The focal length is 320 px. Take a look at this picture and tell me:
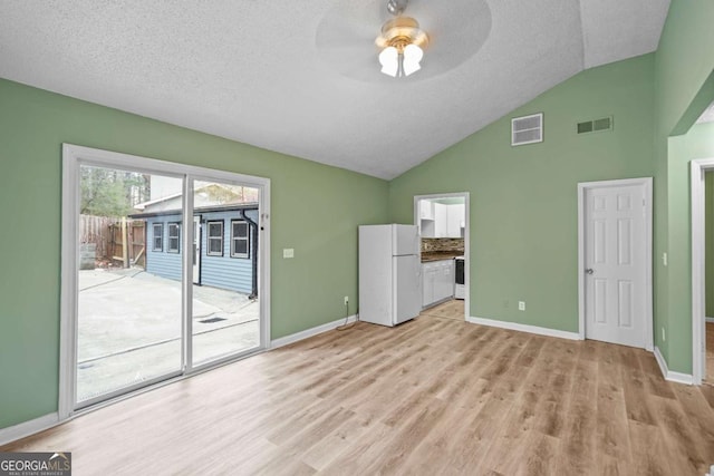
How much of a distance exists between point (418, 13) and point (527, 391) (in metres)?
3.36

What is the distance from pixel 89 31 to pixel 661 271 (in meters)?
5.46

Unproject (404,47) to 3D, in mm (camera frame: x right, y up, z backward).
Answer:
(389, 1565, -2654)

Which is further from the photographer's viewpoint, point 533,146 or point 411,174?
point 411,174

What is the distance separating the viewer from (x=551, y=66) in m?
3.92

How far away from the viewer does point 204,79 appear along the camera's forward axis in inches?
105

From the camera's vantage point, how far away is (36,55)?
208 cm

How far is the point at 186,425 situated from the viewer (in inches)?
93.9

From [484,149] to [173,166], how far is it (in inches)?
168

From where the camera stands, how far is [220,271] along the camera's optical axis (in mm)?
3641

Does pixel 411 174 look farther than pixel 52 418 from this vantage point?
Yes

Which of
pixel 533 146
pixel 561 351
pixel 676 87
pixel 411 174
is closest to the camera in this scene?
pixel 676 87

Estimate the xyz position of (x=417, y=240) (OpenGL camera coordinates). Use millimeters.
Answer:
(1025, -38, -5453)

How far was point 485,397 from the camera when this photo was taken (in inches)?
110

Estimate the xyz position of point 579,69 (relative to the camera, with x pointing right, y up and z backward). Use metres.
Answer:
(2.88, 2.18, -4.18)

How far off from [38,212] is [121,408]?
5.38ft

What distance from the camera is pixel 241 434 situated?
2287 mm

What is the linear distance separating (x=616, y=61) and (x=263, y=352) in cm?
560

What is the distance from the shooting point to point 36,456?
2055 mm

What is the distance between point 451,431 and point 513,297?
303 cm

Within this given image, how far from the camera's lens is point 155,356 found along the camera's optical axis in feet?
10.5

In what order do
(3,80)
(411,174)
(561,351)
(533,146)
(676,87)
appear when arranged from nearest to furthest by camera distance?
(3,80) → (676,87) → (561,351) → (533,146) → (411,174)
